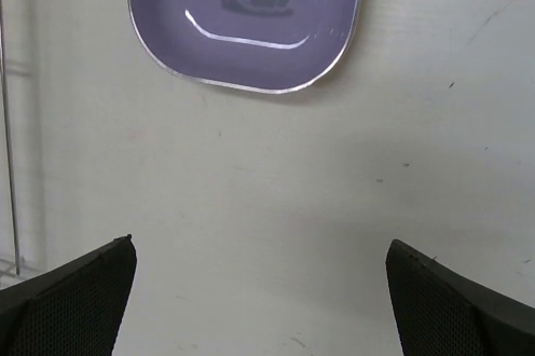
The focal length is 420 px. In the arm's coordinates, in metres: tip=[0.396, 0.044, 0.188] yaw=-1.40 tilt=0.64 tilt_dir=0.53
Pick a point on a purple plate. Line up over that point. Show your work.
Purple plate: pixel (237, 11)
Spot straight below the gripper: (330, 155)
Error right in the image ≈ -0.065 m
Error up in the image ≈ 0.099 m
Image right, in the arm's axes = (cos(yaw), sin(yaw)) = (cos(-1.40), sin(-1.40)) = (0.170, -0.985)
Image up, in the arm's axes = (-sin(yaw), cos(yaw)) = (0.985, 0.170)
Move = error right × image right + error up × image up = -0.065 × (0.170, -0.985) + 0.099 × (0.985, 0.170) = (0.086, 0.081) m
New position = tip + move = (0.396, 0.044) + (0.086, 0.081) = (0.482, 0.125) m
Distance to move = √(0.086² + 0.081²) = 0.118 m
Lined up already (within 0.02 m)? 0.118 ≥ 0.02, so no
